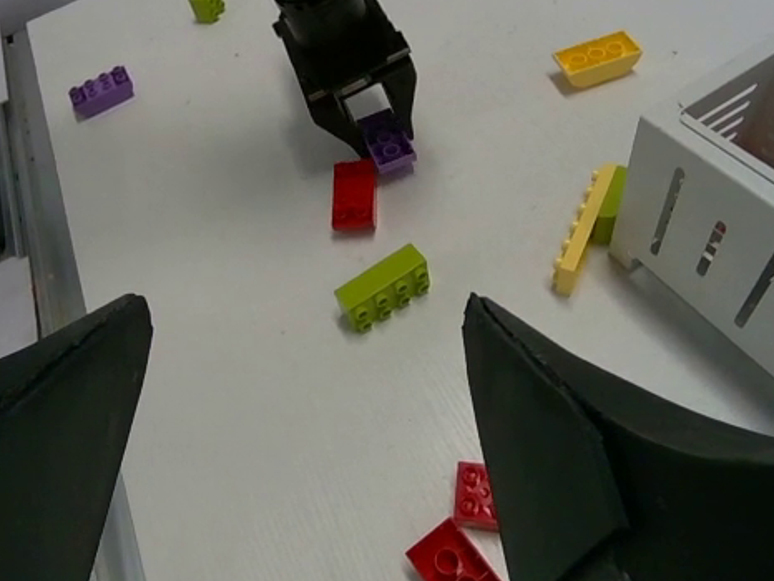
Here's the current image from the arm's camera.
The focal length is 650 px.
With the red brick near (x=356, y=195) as reference, pick right or left: where is the orange brick near (x=597, y=57) in the image?
a) right
b) left
-> a
Toward the orange brick near (x=597, y=57): must the lime brick near (x=384, y=286) shift left or right in the frame?
a) right
b) left
-> a
Assuming the orange brick near (x=597, y=57) stays put, should the lime brick near (x=384, y=286) be carried down or up in the picture to reach it?
a) up
b) down
-> a
To be placed on the red brick near (x=356, y=195), does the lime brick near (x=384, y=286) have to go down or up in the frame?
a) up
b) down
-> a
